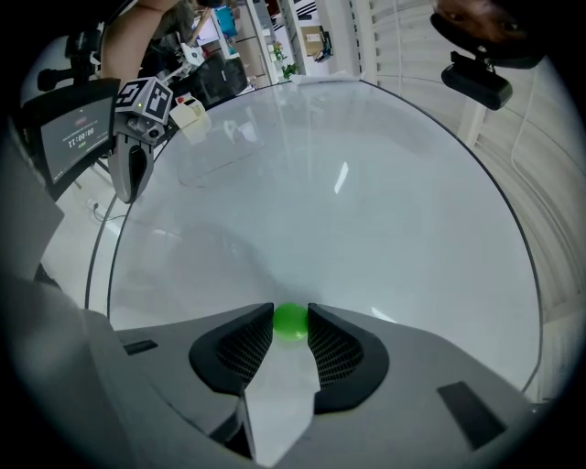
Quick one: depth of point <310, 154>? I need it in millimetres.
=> 185 millimeters.
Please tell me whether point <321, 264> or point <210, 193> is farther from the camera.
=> Point <210, 193>.
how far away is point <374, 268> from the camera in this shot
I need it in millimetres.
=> 112 millimeters.
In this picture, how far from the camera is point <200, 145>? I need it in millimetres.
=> 282 millimeters.
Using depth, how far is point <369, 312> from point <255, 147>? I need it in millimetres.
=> 283 millimeters.
